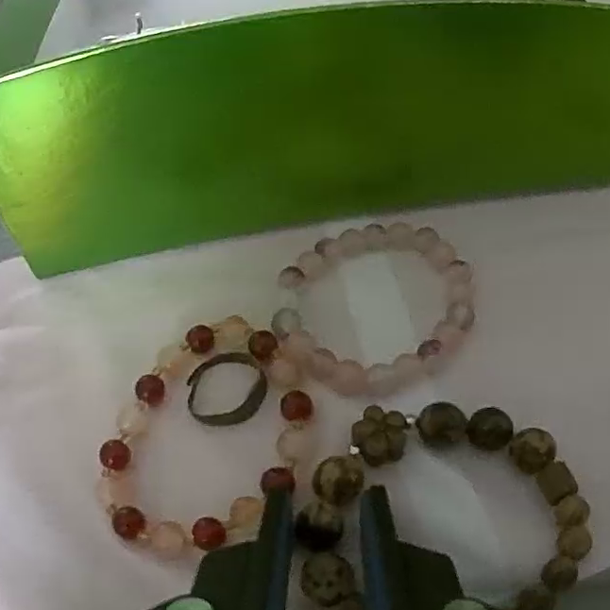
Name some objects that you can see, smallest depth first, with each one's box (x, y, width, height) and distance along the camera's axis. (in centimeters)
pink bead bracelet: [272, 222, 203, 176], 14.5 cm
brown bead bracelet: [96, 315, 218, 245], 15.1 cm

